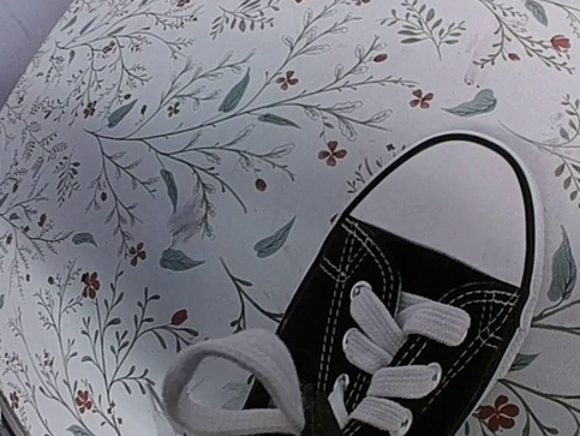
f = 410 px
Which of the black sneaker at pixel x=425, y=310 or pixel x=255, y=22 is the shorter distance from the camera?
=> the black sneaker at pixel x=425, y=310
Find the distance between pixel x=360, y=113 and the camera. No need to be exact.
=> 0.21 m
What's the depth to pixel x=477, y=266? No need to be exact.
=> 0.12 m
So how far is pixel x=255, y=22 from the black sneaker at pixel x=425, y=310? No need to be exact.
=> 0.24 m
